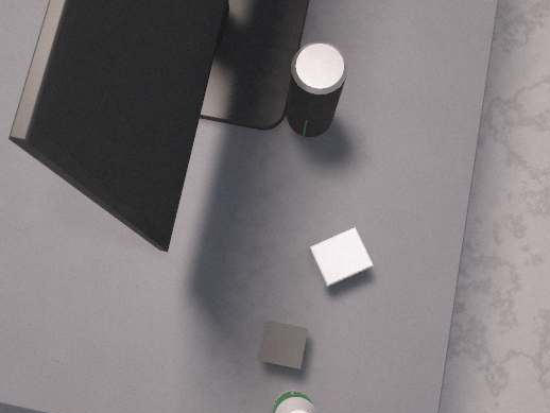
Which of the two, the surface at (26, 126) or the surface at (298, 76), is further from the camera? The surface at (298, 76).
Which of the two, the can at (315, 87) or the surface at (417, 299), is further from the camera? The surface at (417, 299).
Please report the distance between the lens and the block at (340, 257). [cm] 61.8 centimeters.
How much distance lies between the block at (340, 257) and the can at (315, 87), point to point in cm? 17.9 centimeters.
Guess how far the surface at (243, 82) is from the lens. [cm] 68.4 centimeters.
